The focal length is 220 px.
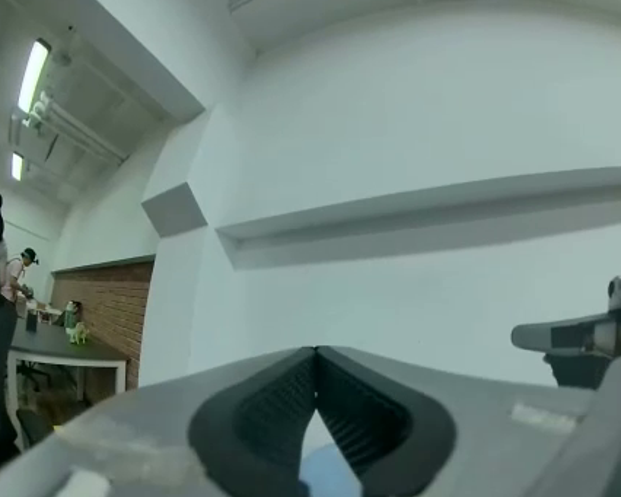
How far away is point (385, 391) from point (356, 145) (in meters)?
0.784

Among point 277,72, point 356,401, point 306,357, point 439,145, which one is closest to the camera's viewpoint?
point 356,401

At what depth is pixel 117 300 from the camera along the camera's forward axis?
55.11 inches

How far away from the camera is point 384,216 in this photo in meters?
0.758

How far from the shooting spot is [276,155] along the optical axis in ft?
2.826

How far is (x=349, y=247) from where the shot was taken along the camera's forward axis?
0.785 metres

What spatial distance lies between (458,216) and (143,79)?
59.22 inches

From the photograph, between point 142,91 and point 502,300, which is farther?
point 142,91

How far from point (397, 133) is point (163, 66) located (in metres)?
1.067

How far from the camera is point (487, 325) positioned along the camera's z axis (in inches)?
20.94

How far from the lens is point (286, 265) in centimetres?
86.4

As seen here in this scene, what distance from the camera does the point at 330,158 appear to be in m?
0.742

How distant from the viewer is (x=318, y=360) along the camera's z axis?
0.345ft

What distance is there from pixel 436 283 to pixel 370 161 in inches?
17.55

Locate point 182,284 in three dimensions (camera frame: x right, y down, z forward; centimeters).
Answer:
(-51.2, 15.3, 80.6)

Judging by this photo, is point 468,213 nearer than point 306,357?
No

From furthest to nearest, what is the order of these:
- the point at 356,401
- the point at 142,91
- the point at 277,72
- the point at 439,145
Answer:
the point at 142,91, the point at 277,72, the point at 439,145, the point at 356,401

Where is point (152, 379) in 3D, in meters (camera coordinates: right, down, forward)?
(-0.654, 0.561, 0.728)

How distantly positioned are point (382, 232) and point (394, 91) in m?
0.585

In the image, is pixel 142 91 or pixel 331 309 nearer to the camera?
pixel 331 309

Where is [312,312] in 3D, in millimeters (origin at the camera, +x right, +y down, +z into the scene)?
(8, 228, 763)

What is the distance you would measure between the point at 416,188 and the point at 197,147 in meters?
0.879

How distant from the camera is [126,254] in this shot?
124.8 centimetres
